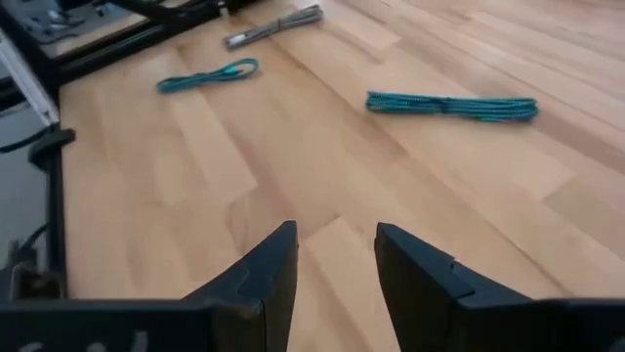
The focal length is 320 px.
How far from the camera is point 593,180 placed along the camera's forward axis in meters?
0.258

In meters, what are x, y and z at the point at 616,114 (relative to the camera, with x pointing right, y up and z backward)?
(0.287, 0.059, -0.294)

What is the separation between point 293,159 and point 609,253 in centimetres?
26.4

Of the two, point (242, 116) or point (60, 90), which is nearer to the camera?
point (242, 116)

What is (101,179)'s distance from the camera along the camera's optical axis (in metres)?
0.362

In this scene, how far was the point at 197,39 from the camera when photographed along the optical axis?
0.535 metres

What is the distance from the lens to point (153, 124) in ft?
1.341

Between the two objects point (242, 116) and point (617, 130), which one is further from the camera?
point (242, 116)

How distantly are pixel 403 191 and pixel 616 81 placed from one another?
0.255m

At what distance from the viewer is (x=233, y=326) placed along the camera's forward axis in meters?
0.040

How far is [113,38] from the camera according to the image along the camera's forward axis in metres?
0.550

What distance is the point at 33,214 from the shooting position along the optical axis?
34.6 cm

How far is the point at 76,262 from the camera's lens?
0.971ft

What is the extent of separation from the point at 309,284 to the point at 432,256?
0.183 meters

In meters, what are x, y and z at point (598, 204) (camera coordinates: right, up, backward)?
(0.224, -0.021, -0.245)

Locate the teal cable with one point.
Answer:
[452,106]

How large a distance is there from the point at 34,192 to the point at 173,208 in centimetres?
19.5

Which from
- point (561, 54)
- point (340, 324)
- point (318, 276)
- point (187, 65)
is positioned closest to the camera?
point (340, 324)
